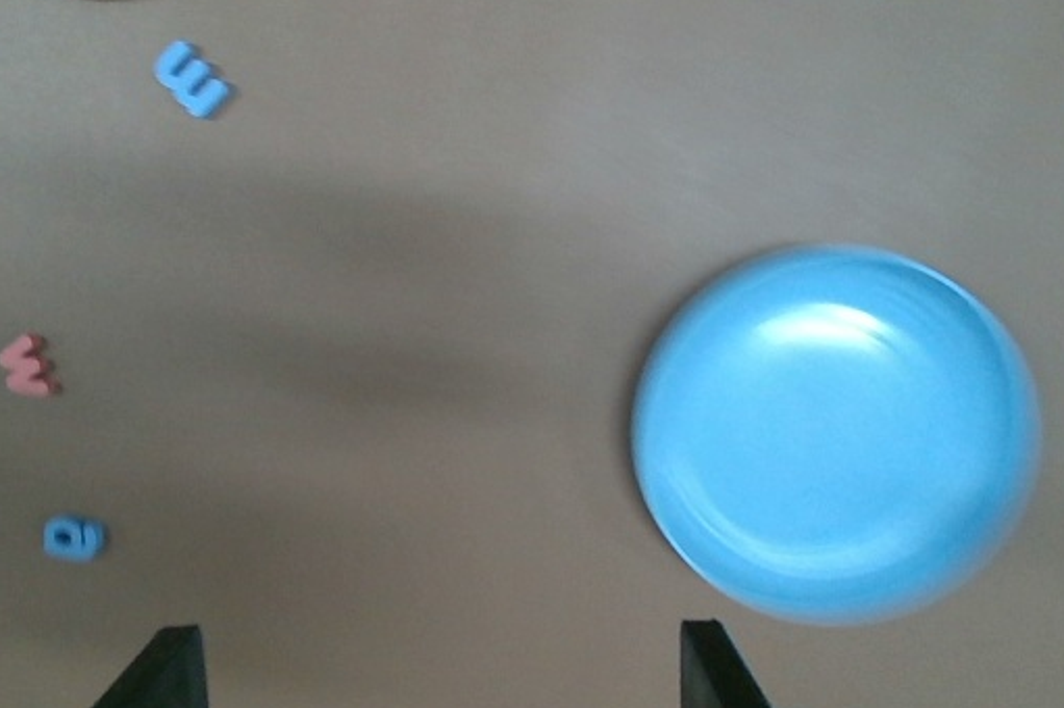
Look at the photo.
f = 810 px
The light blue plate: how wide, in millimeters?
210 mm
